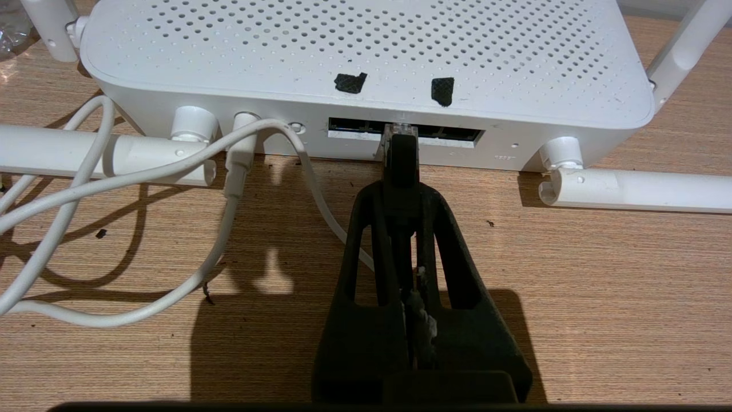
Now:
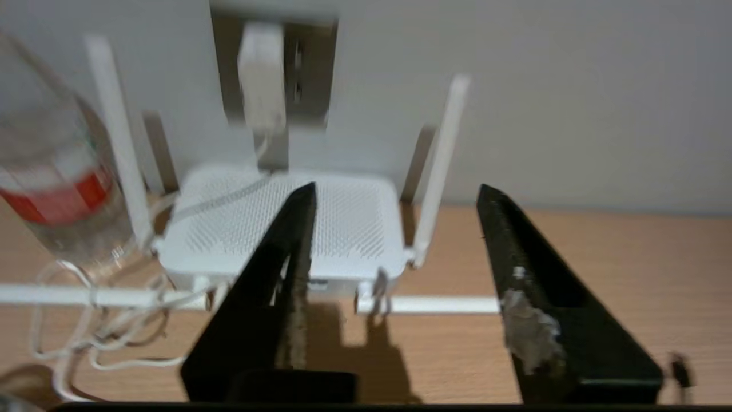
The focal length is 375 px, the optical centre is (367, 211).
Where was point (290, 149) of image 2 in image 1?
out of view
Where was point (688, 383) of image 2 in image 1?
out of view
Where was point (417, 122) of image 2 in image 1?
out of view
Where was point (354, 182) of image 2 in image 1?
out of view
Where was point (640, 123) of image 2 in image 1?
out of view
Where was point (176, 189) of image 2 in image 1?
out of view
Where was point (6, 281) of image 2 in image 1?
out of view
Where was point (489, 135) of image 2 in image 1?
out of view
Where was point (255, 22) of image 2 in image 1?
out of view
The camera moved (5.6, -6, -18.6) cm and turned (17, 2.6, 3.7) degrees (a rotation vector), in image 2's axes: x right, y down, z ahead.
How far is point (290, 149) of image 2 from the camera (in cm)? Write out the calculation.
Same point in image 1: out of view, so can't triangulate
Depth: about 38.9 cm
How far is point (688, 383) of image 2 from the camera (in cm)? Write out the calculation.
Same point in image 1: out of view, so can't triangulate
Depth: about 34.7 cm
